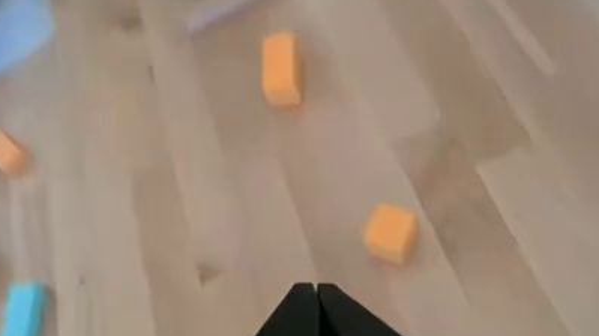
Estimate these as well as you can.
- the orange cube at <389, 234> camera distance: 13.6 inches
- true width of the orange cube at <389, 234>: 1.5 inches
